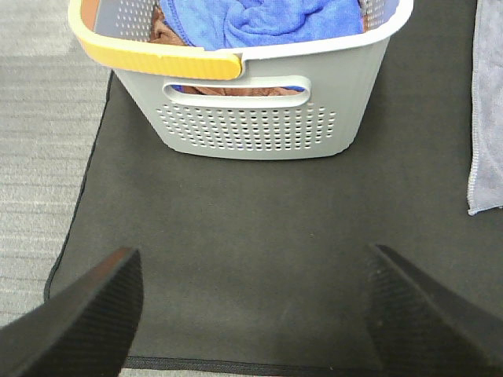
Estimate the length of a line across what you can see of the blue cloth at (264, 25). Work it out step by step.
True span ≈ 22.0 cm
Endpoints: (168, 25), (362, 25)
Span in pixels = 362 - 168 = 194 px
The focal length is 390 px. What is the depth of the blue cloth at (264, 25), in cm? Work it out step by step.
Distance = focal length * true span / span in pixels = 390 * 22.0 / 194 = 44.2 cm
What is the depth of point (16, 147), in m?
1.291
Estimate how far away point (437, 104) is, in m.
0.457
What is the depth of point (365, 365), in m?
0.345
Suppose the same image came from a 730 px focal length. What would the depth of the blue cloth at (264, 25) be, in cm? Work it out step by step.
Distance = focal length * true span / span in pixels = 730 * 22.0 / 194 = 82.8 cm
